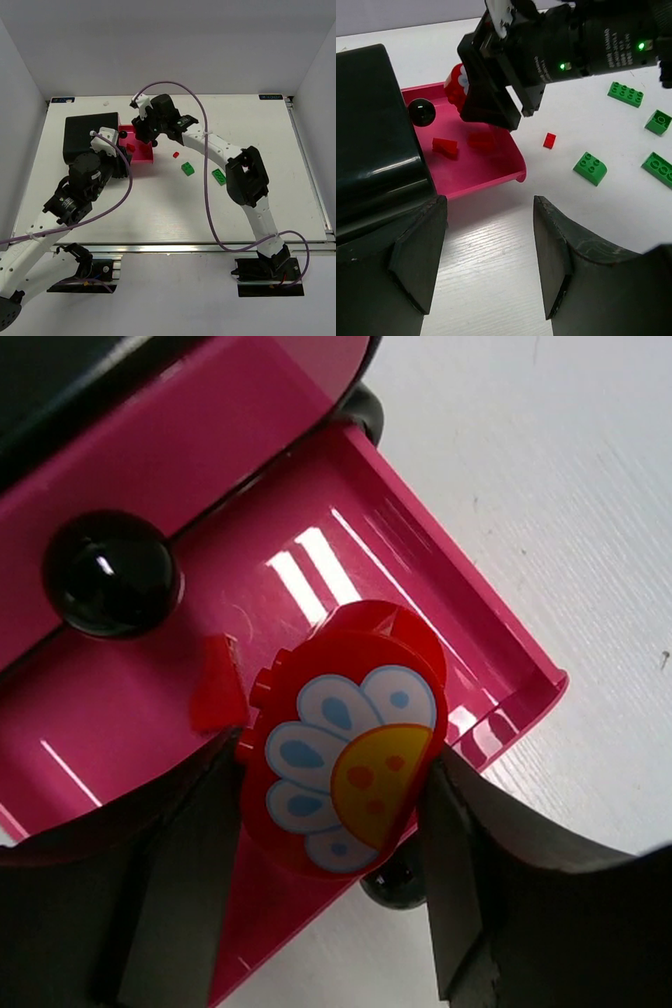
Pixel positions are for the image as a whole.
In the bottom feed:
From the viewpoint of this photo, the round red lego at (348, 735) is 12.1 cm away.
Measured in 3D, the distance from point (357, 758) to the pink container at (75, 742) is 13.2 cm.
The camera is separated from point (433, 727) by 12.0 cm.
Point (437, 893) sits 10.4 cm from the camera.
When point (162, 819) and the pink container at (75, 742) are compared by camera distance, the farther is the pink container at (75, 742).
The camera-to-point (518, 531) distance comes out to 28.2 cm.
